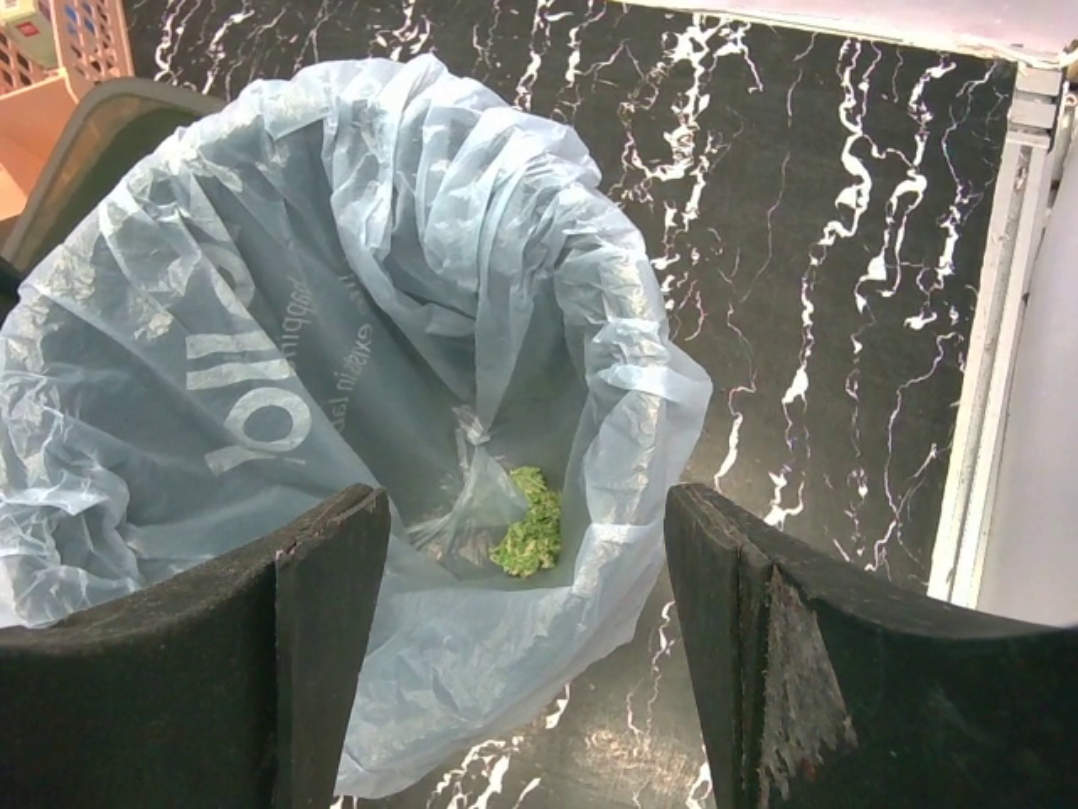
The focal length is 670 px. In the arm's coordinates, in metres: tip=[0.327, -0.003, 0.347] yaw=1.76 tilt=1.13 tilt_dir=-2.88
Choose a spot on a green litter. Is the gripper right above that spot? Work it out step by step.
Green litter: pixel (529, 548)
Where the gripper would land: (584, 548)
Offset right in the image ≈ -0.036 m
Offset up in the image ≈ 0.000 m
Image right, in the arm's axes = (cos(yaw), sin(yaw)) = (cos(1.76), sin(1.76)) = (-0.188, 0.982)
Image up, in the arm's axes = (-sin(yaw), cos(yaw)) = (-0.982, -0.188)
Move = offset right × image right + offset up × image up = -0.036 × (-0.188, 0.982) + 0.000 × (-0.982, -0.188) = (0.007, -0.035) m
Target = tip + move = (0.327, -0.003) + (0.007, -0.035) = (0.334, -0.038) m
Length of the move = √(0.007² + (-0.035)²) = 0.036 m
Lined up (within 0.02 m)? 0.036 ≥ 0.02, so no
